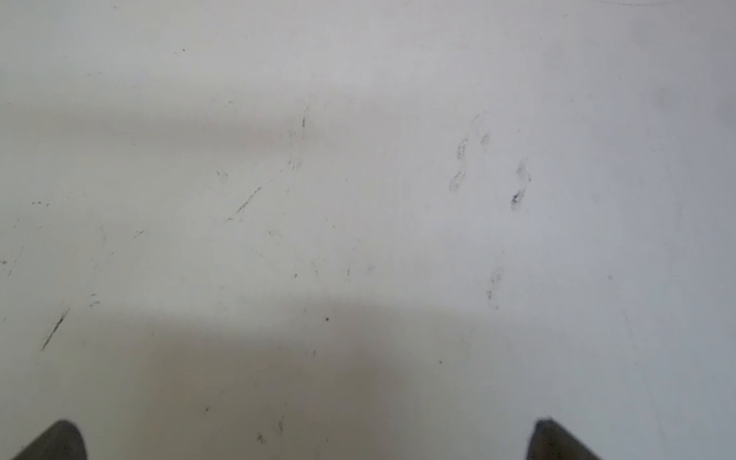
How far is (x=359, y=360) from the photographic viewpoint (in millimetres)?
155

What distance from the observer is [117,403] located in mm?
141

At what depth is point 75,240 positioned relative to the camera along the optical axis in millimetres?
163

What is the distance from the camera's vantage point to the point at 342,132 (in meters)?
0.199

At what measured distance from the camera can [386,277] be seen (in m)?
0.169

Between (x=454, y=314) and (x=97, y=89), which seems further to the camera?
(x=97, y=89)

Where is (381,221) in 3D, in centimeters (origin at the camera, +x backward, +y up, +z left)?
(-18.0, 0.4, -0.4)

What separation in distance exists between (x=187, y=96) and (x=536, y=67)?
173mm

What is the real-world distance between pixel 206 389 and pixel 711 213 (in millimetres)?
203

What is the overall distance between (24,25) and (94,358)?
0.191 metres

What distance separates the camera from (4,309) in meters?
0.149

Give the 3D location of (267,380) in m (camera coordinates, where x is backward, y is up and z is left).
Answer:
(-0.149, -0.046, 0.034)

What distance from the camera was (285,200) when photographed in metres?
0.180

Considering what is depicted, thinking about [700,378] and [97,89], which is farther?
[97,89]

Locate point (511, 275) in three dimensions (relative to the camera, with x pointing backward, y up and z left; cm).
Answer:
(-17.5, -1.5, -5.1)

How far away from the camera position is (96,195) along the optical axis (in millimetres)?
172

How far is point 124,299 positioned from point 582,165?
19.2 cm

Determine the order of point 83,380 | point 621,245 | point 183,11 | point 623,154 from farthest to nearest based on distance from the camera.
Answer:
1. point 183,11
2. point 623,154
3. point 621,245
4. point 83,380

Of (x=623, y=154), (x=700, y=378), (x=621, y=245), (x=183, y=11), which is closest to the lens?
(x=700, y=378)

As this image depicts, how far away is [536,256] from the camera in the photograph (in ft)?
0.588

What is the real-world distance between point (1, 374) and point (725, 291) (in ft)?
0.839

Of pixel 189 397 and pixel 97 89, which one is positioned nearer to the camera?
pixel 189 397

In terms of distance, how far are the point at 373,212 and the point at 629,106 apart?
0.439ft
